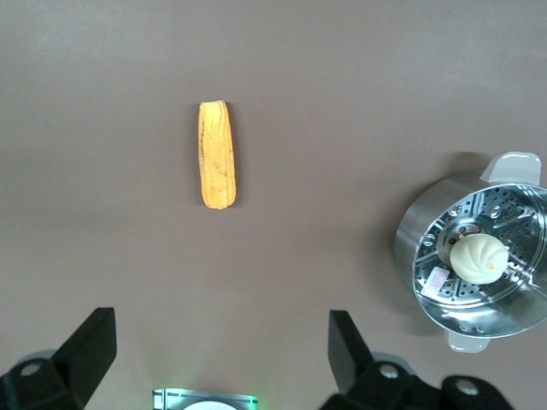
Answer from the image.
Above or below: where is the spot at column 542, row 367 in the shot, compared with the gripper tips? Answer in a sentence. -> The spot at column 542, row 367 appears below the gripper tips in the shot.
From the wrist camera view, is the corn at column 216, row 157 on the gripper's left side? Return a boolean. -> True
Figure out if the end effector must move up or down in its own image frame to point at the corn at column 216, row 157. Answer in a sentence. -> The gripper, to aim squarely at the corn at column 216, row 157, must move in the image up.
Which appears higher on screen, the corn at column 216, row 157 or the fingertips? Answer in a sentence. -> The corn at column 216, row 157 is higher in the photo.
